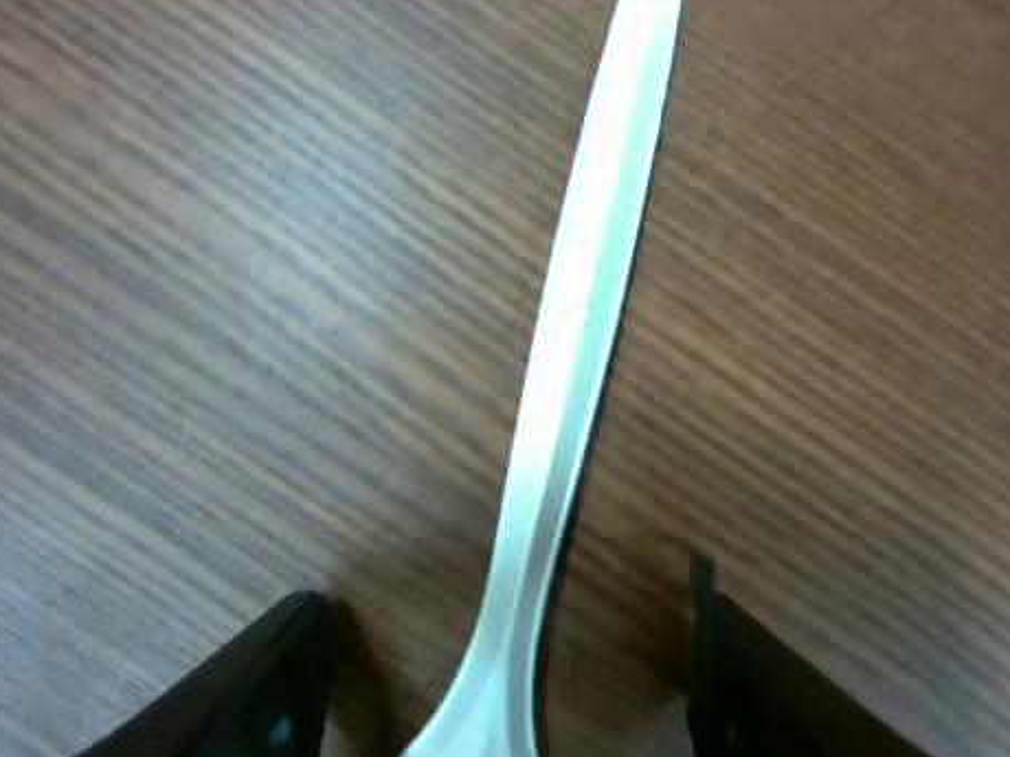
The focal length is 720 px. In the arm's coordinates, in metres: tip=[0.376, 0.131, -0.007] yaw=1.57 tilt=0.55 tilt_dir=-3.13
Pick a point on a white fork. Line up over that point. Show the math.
White fork: at (481, 729)
Spot straight below the gripper: (508, 618)
Error right in the picture ≈ -0.004 m
Error up in the picture ≈ -0.015 m
Picture right, in the arm's axes = (cos(yaw), sin(yaw)) = (cos(1.57), sin(1.57)) = (0.001, 1.000)
Picture up, in the arm's axes = (-sin(yaw), cos(yaw)) = (-1.000, 0.001)
Move = error right * picture right + error up * picture up = -0.004 * (0.001, 1.000) + (-0.015) * (-1.000, 0.001) = (0.015, -0.004) m
Target = tip + move = (0.376, 0.131) + (0.015, -0.004) = (0.391, 0.127) m
Distance to move = sqrt(0.015^2 + (-0.004)^2) = 0.016 m
Lined up to begin with (within 0.02 m)? 0.016 < 0.02, so yes
